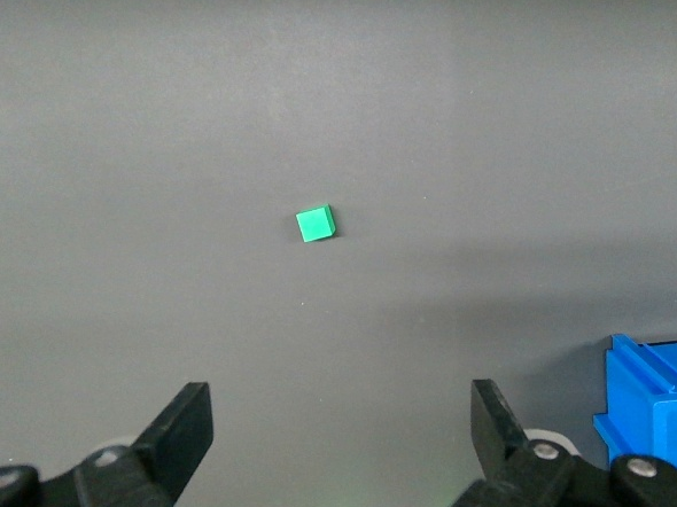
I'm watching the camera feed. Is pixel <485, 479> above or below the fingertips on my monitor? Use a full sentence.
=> Pixel <485, 479> appears below the fingertips in the picture.
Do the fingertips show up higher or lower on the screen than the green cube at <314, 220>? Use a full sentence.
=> The fingertips are lower in the image.
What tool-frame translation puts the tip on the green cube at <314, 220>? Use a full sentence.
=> 5.7 centimetres to the left, 5.5 centimetres up and 37.5 centimetres forward to get there.
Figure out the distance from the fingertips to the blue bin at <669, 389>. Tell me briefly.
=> Looks like 43.9 centimetres.
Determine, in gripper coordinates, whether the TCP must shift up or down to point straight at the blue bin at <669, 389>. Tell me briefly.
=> The gripper should go down.
